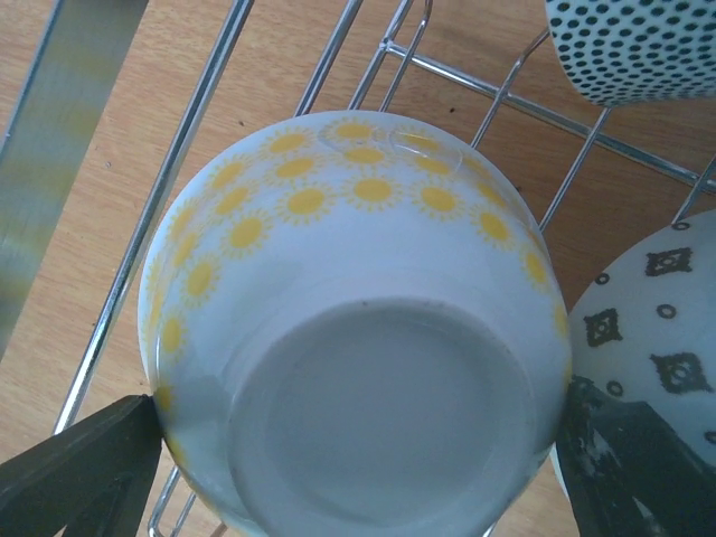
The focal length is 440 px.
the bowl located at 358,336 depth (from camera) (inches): 3
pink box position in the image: No pink box visible.
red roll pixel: Not in this picture.
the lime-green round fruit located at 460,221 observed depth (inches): Can't see any lime-green round fruit.
